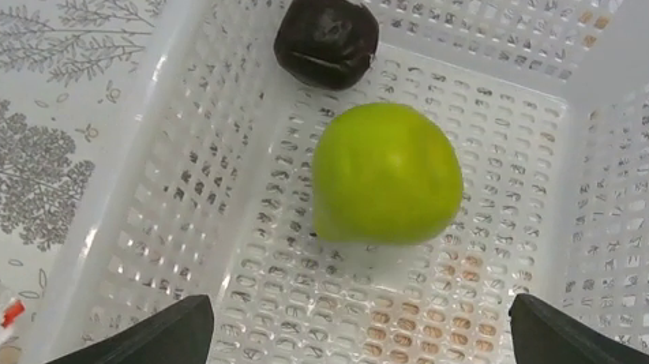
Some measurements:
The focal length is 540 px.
- Is the green fruit at pixel (386, 173) further left than the gripper is? Reply YES or NO.
- NO
- Give me the side offset to the basket at pixel (636, 85), measured from the fingertips.
- right by 6.2 inches
- Is the gripper going to be short of the green fruit at pixel (386, 173) even after moving 2.8 inches in the direction it points? Reply YES or NO.
- YES
